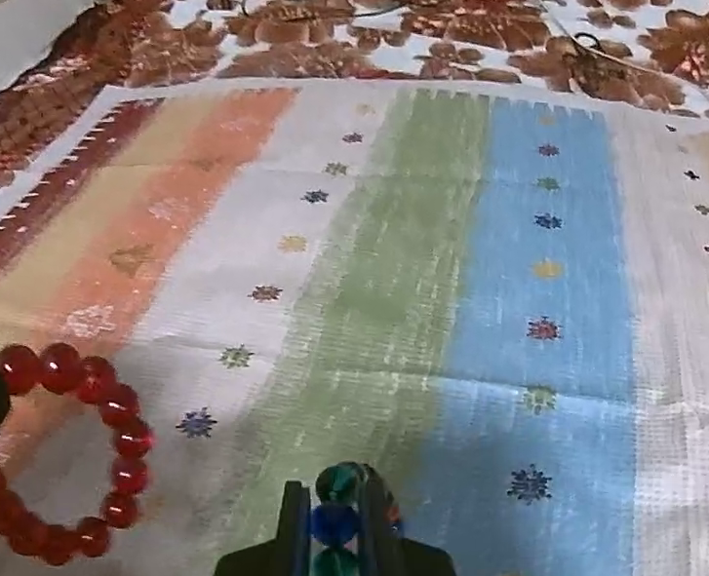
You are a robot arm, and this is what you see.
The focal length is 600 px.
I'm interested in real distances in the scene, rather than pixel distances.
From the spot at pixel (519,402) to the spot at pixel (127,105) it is 65 centimeters.
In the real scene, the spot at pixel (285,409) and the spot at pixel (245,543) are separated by 9 centimeters, point to point.
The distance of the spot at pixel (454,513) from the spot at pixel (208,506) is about 13 centimeters.
